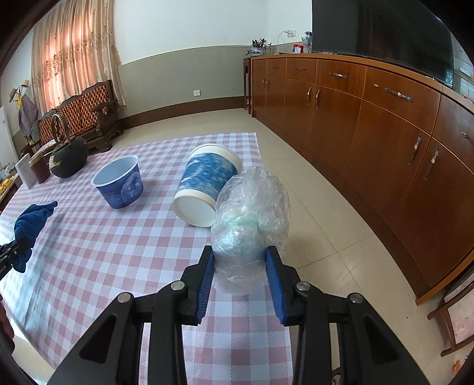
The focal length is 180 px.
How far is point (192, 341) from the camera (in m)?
0.11
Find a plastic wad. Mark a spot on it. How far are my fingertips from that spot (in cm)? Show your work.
Where the fingertips would meet: pixel (240, 254), depth ≈ 12.9 cm
Plastic wad: pixel (252, 213), depth ≈ 11.8 cm
Ahead = object depth − fingertip depth = 11.8 − 12.9 = -1.1 cm
Right of the fingertips ≈ 0.7 cm
Down from the fingertips ≈ -3.0 cm
Total distance = √(ahead² + right² + down²) = √((-1.1)² + 0.7² + (-3.0)²) = 3.3 cm
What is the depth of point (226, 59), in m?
1.85
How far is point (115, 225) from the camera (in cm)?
21.1
